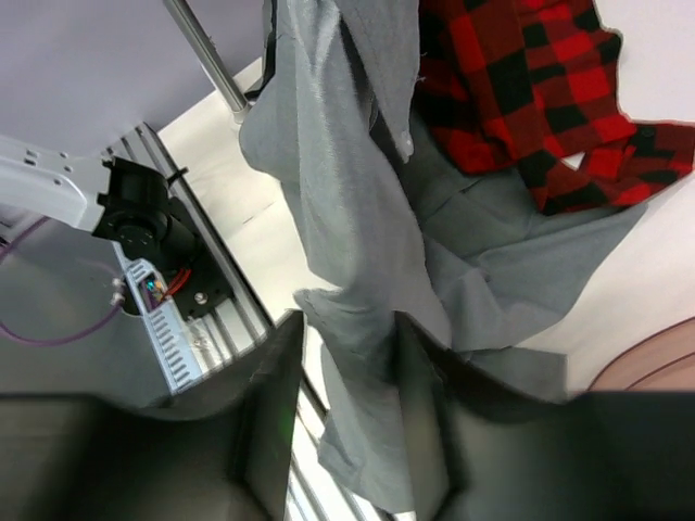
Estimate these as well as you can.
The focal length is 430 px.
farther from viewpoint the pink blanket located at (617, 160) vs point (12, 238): pink blanket not found
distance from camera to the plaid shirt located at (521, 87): 32 centimetres
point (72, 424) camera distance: 3 centimetres
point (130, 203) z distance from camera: 43 centimetres
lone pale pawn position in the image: not found
